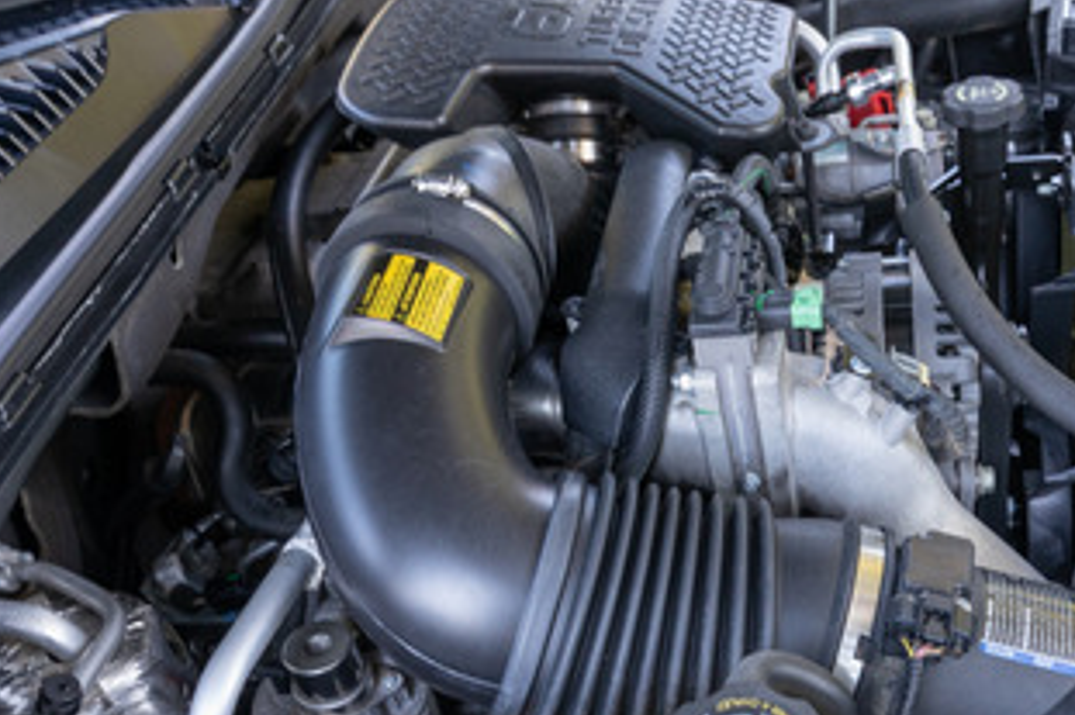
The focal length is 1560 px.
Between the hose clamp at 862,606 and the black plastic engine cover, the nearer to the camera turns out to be the hose clamp.
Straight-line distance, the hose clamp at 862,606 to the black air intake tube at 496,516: 211 millimetres.
